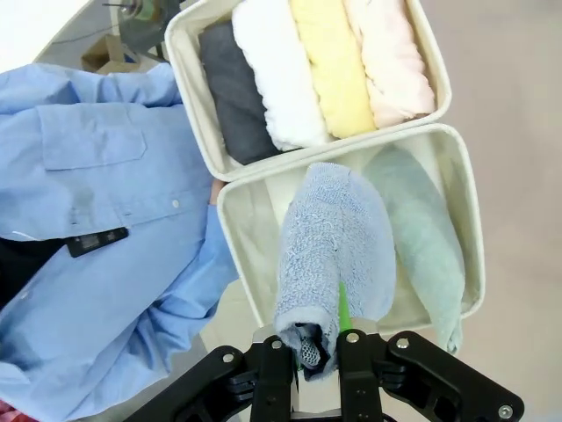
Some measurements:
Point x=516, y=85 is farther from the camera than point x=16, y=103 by 5.4 cm.
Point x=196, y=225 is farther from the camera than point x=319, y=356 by 36.4 cm.
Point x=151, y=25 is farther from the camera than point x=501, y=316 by 56.6 cm.
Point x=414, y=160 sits 39.2 cm from the camera.
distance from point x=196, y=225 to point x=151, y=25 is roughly 96.9 cm
